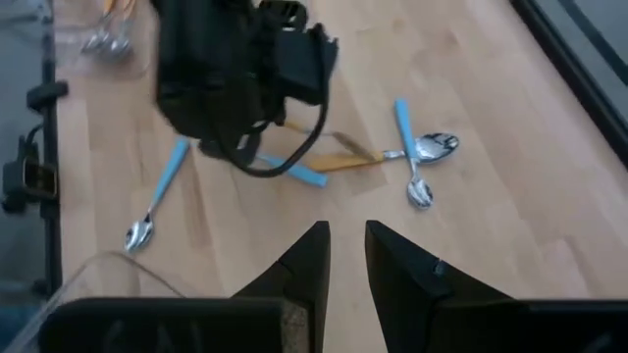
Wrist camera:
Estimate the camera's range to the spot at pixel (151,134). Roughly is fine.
roughly 45 cm
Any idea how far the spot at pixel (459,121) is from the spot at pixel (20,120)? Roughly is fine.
roughly 66 cm
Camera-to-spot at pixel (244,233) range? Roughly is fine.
roughly 39 cm
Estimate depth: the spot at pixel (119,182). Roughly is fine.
roughly 42 cm
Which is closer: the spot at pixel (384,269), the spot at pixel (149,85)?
the spot at pixel (384,269)
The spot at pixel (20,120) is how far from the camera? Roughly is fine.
roughly 48 cm
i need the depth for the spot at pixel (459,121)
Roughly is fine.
roughly 43 cm
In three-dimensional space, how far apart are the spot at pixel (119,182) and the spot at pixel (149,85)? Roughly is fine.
roughly 16 cm
